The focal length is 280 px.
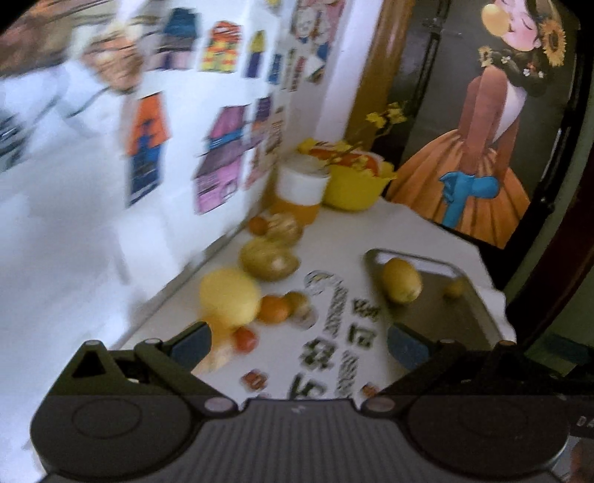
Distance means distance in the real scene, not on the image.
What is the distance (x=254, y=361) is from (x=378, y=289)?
194 millimetres

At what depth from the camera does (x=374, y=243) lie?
18.71 inches

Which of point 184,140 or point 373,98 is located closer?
point 184,140

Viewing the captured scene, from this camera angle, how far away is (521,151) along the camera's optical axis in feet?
2.319

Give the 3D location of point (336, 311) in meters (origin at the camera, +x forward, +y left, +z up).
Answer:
(0.317, -0.044, -0.063)

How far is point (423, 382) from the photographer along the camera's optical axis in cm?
6.8

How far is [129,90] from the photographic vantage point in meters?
0.121

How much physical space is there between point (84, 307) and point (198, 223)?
0.141m

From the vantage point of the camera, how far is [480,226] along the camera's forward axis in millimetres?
899

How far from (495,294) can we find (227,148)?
51.0cm

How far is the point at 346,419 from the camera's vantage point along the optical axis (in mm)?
54

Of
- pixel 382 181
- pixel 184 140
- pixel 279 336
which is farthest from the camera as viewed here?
pixel 382 181

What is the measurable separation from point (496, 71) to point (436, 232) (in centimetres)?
64.7

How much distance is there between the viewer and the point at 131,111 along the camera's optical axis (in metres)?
0.132

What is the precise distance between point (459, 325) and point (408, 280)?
11.7 cm

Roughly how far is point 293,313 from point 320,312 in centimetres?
4.0

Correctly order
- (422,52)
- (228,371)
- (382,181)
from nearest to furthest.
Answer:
(228,371)
(382,181)
(422,52)

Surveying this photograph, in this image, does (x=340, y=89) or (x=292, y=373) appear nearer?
(x=292, y=373)

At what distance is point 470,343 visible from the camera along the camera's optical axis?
0.315 meters

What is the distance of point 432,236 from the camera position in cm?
57.6

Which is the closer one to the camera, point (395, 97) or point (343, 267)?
point (343, 267)

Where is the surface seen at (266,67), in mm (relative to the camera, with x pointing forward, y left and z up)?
(237, 35, 199)

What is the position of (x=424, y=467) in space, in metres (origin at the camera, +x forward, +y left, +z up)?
(0.037, -0.023, -0.039)
